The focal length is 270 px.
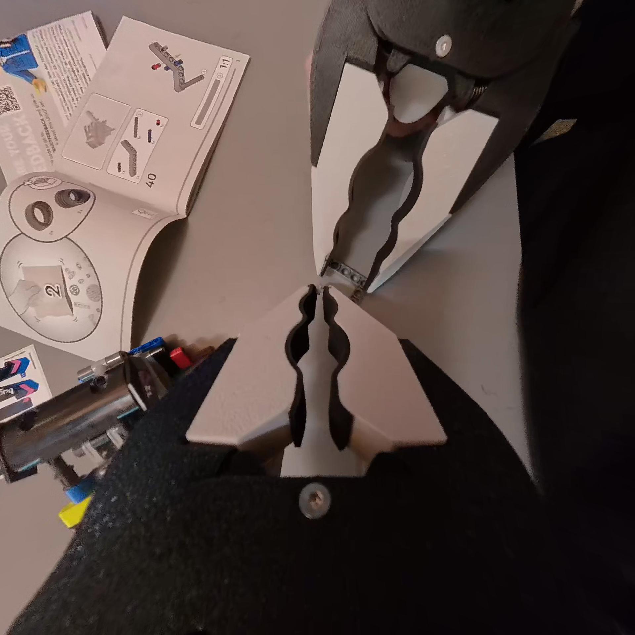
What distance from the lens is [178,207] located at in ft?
0.636

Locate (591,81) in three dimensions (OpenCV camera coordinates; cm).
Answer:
(17.8, -15.4, 17.3)

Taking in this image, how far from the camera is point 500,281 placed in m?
0.189

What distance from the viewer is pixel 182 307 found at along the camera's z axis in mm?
193

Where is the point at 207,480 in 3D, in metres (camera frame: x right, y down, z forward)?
(-0.023, 0.034, 0.056)

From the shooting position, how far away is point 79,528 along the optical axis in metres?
0.049

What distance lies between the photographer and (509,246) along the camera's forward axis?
0.627 feet

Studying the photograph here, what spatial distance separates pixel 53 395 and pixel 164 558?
0.721 feet

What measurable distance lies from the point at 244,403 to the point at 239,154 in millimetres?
199

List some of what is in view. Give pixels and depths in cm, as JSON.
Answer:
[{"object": "grey counter", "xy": [261, 192], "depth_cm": 19.9}, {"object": "open instruction booklet", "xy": [113, 178], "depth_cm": 19.4}]

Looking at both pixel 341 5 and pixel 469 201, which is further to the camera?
pixel 469 201

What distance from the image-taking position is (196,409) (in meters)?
0.071

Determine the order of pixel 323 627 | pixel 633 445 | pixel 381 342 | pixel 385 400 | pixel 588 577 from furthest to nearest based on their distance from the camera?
pixel 588 577
pixel 633 445
pixel 381 342
pixel 385 400
pixel 323 627

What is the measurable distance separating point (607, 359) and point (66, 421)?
0.844ft

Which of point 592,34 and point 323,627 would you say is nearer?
point 323,627

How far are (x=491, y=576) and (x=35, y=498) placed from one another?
0.910 feet

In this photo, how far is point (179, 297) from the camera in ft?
0.635

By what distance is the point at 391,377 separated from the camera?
8.1 centimetres
